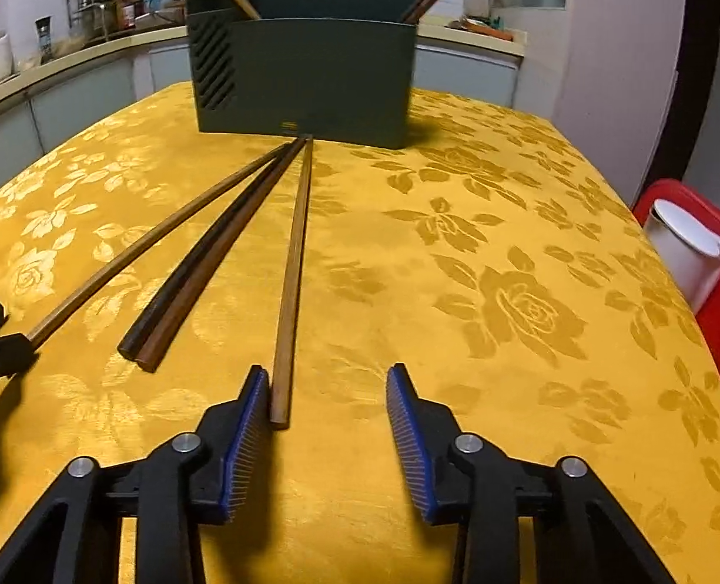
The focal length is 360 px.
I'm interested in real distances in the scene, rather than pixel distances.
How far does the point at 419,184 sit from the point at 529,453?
0.651 ft

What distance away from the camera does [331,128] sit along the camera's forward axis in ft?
0.981

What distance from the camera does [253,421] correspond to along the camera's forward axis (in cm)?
9.3

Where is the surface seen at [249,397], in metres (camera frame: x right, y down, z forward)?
(-0.031, 0.031, 0.098)

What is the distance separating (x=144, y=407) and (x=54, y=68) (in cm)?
100.7

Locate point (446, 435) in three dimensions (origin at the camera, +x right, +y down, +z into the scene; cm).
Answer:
(2.2, 3.6, 8.4)

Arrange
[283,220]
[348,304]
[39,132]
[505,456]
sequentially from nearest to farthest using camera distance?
[505,456], [348,304], [283,220], [39,132]

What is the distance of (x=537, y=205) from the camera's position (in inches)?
10.03

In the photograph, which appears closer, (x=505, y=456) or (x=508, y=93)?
(x=505, y=456)

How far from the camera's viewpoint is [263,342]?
0.471ft

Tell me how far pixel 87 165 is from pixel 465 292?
0.355m

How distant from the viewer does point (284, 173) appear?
252 millimetres

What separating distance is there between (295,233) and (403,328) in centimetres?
8.4

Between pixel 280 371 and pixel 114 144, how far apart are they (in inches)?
13.66

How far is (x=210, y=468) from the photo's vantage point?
6.9cm

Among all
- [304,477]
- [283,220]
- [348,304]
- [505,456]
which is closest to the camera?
[505,456]

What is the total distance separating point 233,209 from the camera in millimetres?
206

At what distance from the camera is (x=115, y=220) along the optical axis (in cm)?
19.8

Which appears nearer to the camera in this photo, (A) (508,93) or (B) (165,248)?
(B) (165,248)

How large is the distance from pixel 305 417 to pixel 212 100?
0.311m

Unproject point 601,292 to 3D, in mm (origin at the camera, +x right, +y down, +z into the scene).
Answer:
(150, 1, 188)

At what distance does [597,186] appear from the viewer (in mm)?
311

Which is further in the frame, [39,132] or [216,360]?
[39,132]
